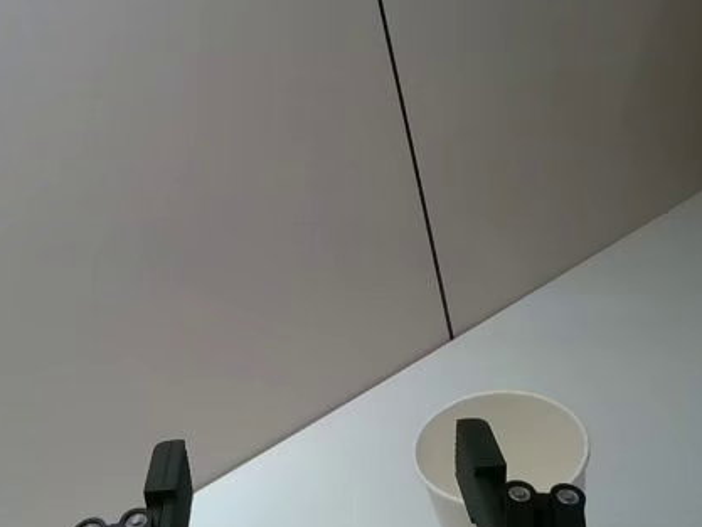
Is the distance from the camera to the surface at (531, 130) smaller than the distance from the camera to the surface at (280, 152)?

No.

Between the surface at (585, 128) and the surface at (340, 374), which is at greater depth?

The surface at (585, 128).

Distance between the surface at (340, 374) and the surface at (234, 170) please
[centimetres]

Approx. 20.5 cm.

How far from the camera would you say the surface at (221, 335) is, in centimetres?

Approx. 50.9 cm.

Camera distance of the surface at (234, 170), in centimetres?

Approx. 48.2 cm.

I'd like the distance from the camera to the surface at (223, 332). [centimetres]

Approx. 50.9 cm.

